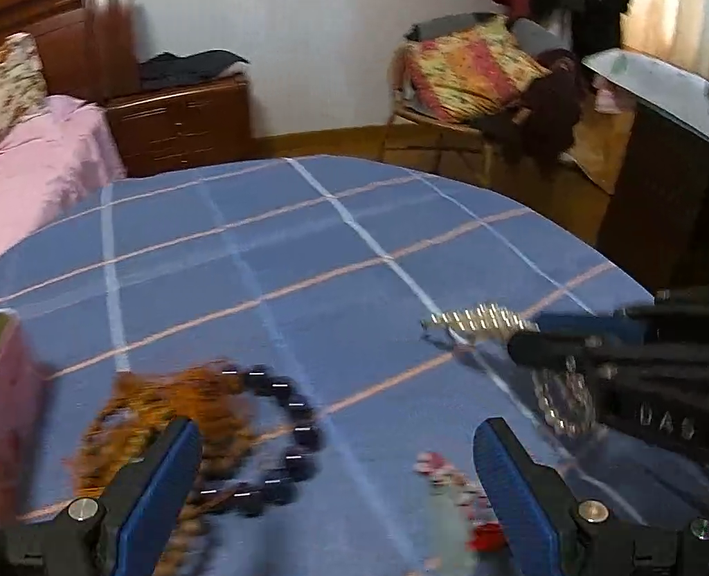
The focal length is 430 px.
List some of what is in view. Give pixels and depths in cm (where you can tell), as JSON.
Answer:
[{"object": "red-and-pale charm", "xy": [453, 514], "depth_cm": 16.0}, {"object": "open pink tin", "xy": [7, 386], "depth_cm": 15.8}, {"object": "pearls", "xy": [478, 320], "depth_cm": 21.4}, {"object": "brown bead string", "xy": [152, 421]}, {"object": "dark purple bead bracelet", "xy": [301, 444]}]

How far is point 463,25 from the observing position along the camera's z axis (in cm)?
131.0

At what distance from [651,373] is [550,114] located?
3.950 ft

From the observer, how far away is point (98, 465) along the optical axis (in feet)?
0.474

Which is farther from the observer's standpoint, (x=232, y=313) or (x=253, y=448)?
(x=232, y=313)

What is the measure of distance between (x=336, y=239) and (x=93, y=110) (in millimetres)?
1403

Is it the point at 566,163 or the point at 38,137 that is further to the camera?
the point at 566,163

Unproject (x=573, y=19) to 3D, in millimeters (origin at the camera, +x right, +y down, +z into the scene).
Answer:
(907, -1111, 1318)

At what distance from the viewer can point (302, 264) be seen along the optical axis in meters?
0.288

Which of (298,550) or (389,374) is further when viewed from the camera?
(389,374)

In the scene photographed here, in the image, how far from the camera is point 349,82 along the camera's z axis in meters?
1.917

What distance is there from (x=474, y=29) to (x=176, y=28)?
1206mm

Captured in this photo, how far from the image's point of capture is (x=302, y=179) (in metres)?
0.379

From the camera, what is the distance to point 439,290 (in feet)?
0.893

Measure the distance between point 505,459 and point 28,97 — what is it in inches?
64.30

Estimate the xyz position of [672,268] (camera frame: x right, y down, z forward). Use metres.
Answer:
(0.879, -0.065, 0.933)

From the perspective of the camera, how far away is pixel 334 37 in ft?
5.726

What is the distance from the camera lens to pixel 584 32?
1343 mm
